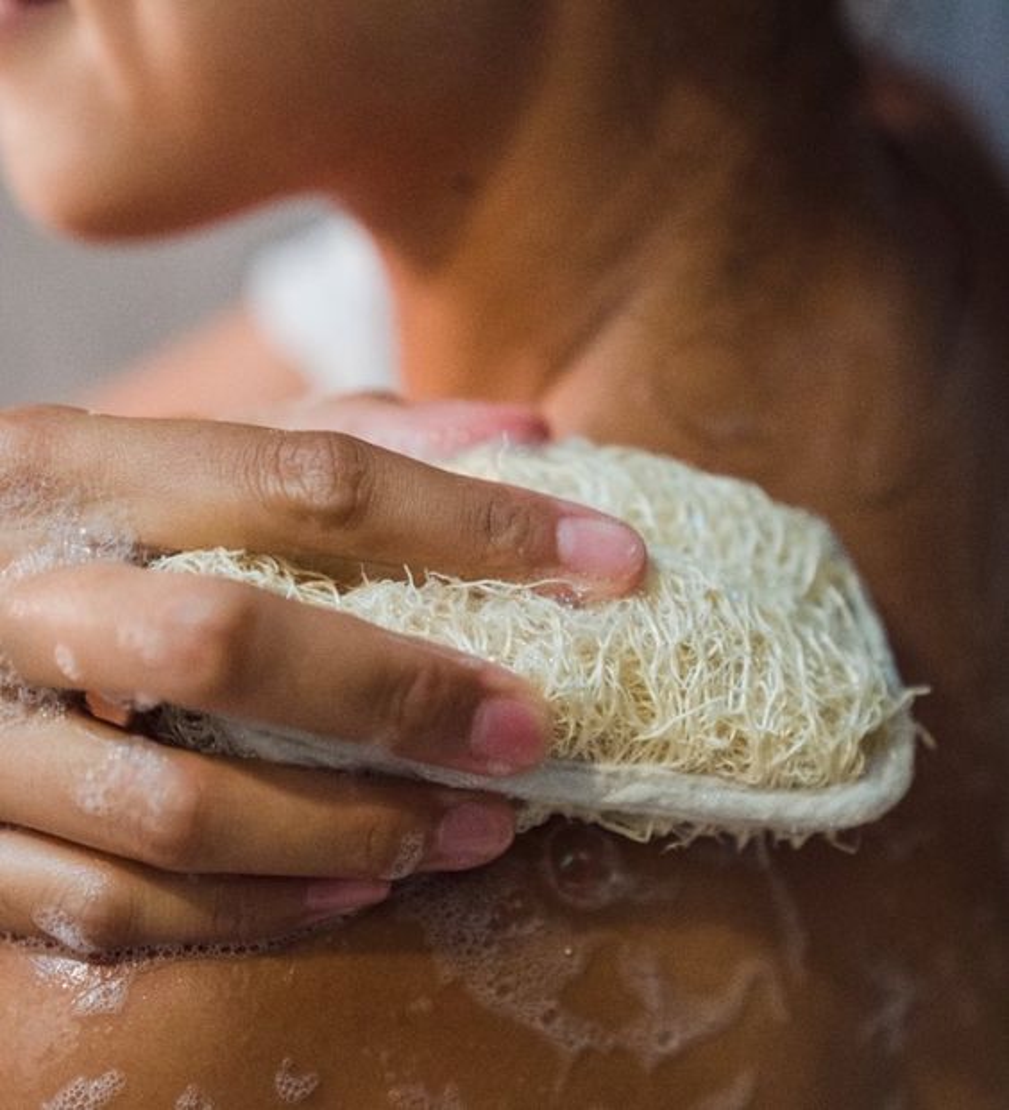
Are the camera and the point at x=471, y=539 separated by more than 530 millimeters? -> No.
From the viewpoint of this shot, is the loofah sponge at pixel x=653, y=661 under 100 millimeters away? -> No.
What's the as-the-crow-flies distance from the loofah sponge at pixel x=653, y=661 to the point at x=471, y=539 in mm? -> 32 millimeters.
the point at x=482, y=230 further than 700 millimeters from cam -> No.
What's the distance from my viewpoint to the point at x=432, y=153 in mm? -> 400 millimeters.
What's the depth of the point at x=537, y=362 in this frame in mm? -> 418 millimeters.
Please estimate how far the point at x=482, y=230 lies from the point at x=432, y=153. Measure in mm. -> 20 millimeters.
